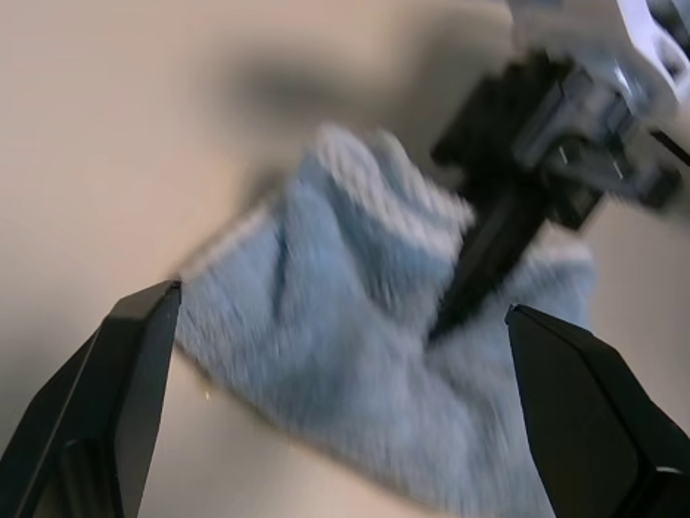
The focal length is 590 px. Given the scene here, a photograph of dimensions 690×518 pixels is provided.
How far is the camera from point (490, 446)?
20.7 cm

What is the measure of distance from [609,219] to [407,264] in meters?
0.131

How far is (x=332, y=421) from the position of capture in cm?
19.6

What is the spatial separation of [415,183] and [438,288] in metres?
0.039

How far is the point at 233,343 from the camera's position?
7.75 inches

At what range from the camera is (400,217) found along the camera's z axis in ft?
0.691

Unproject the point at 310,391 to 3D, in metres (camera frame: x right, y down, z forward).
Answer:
(-0.012, 0.046, 0.198)

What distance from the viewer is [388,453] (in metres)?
0.198

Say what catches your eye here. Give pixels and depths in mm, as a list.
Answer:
- rag [341, 344]: 205 mm

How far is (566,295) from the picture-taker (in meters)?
0.231

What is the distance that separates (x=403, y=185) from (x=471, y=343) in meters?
0.063

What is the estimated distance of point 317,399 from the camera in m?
0.198

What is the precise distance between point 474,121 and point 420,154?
52 millimetres

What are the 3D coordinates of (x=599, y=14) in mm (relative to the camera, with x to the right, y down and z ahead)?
(83, -81, 203)

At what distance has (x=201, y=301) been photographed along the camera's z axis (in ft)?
0.652
